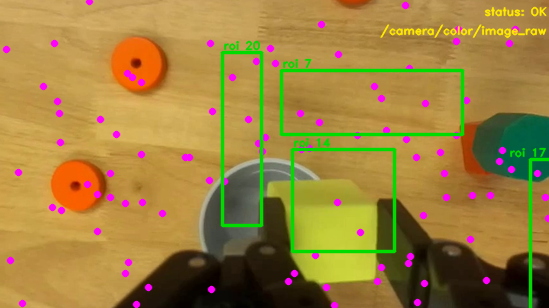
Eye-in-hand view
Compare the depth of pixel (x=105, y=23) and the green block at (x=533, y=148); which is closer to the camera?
the green block at (x=533, y=148)

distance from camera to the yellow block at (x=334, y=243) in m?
0.167 m

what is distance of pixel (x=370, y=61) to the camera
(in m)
0.334 m

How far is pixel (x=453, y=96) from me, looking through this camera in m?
0.336 m

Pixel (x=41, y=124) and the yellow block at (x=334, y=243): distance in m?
0.259 m

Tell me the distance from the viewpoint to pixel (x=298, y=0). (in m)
0.330 m

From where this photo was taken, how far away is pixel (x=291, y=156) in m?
0.339 m

